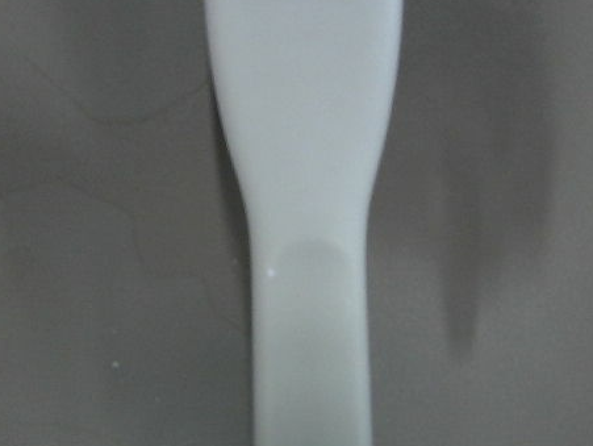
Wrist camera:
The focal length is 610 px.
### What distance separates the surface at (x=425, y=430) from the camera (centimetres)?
Roughly 20.4 centimetres.

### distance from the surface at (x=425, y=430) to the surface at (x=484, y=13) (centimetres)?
Somewhere around 13.2 centimetres.

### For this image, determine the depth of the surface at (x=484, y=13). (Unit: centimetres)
I'd estimate 16.6 centimetres.

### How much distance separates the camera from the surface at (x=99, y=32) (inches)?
Somewhere near 6.3 inches.

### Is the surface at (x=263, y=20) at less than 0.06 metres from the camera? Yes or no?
no

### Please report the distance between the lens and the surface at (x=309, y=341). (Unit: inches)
That's 4.8 inches.

